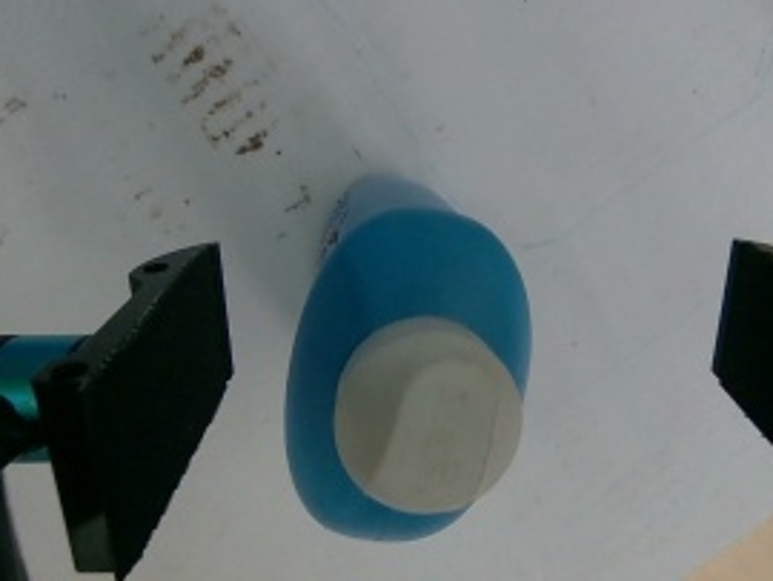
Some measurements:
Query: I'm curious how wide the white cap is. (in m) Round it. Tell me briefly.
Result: Best guess: 0.03m.
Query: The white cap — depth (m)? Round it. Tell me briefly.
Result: About 0.10m.
